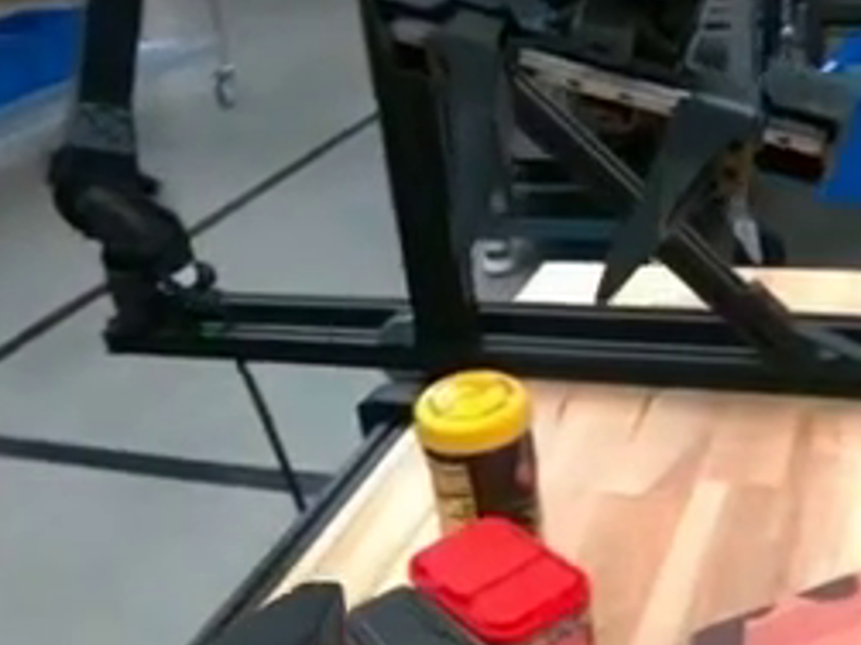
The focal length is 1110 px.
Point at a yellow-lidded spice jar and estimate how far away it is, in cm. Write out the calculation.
Pixel: (478, 406)
Edges: (429, 459), (532, 449)
Span in the image = √((532 - 429)² + (459 - 449)²) = 103 px
Real span ≈ 4.3 cm
Distance = focal length · real span / span in the image = 1110 · 4.3 / 103 = 46.3 cm
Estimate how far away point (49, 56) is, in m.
3.692
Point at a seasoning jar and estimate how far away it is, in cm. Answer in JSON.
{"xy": [492, 574], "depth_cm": 40.7}
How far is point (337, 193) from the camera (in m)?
3.281
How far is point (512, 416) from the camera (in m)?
0.459
